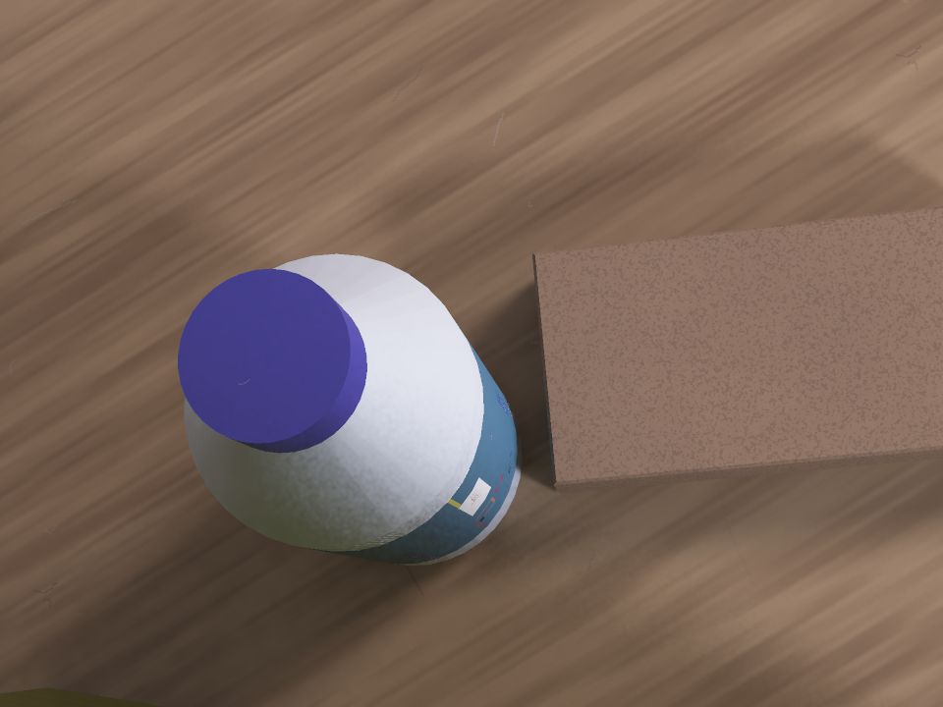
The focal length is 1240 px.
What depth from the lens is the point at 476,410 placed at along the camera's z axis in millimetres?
250

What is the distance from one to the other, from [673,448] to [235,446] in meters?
0.13

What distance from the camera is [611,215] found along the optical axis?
0.35 metres

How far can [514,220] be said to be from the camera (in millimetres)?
357

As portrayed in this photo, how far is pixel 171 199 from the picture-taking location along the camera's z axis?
372 millimetres

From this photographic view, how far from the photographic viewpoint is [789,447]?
0.31 m

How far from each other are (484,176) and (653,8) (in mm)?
70

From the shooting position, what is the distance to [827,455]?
30.8 cm

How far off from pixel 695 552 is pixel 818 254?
0.09 metres

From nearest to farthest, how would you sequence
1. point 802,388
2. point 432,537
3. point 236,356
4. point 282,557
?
point 236,356
point 432,537
point 802,388
point 282,557

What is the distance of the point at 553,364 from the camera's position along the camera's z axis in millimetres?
321

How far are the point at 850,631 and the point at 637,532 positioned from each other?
0.196 feet

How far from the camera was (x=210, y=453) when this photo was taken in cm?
24.1

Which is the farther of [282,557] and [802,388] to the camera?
[282,557]

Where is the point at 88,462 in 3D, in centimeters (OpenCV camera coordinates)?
(-11.1, 3.2, 35.9)

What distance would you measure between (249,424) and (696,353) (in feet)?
0.48

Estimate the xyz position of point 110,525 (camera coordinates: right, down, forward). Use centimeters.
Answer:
(-10.3, 4.9, 35.5)

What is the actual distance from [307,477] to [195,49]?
200mm

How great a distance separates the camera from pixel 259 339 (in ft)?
0.69

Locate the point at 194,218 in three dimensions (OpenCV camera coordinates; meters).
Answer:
(-0.083, -0.040, 0.370)

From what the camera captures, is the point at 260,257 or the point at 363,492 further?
the point at 260,257

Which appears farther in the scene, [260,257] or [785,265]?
[260,257]

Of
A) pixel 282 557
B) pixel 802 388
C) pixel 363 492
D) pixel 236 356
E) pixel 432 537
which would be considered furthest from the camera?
pixel 282 557
